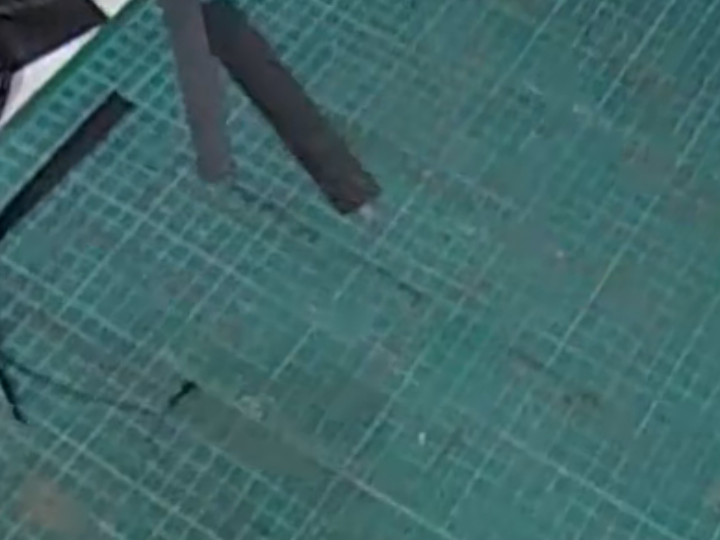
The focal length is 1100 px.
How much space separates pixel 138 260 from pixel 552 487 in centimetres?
21.7

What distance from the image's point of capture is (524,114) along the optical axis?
1.821 feet

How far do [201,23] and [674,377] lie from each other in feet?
0.992

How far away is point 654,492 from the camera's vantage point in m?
0.462

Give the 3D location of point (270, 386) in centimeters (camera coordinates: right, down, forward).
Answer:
(-3.8, 5.2, 50.2)

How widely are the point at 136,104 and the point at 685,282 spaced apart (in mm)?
283

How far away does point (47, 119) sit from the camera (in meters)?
0.567

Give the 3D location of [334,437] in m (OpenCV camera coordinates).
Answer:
(-0.009, 0.073, 0.487)

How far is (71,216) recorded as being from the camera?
21.38 inches

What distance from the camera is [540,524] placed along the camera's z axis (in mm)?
461

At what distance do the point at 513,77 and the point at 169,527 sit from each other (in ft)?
0.902

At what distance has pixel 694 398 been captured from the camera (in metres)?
0.480

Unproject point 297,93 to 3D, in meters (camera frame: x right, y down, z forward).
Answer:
(-0.029, -0.088, 0.567)

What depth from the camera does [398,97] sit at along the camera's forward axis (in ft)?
1.847

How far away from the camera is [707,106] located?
549 mm

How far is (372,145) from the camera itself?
55.1cm

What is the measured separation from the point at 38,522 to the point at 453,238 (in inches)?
8.62

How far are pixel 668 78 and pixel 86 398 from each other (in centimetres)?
32.3
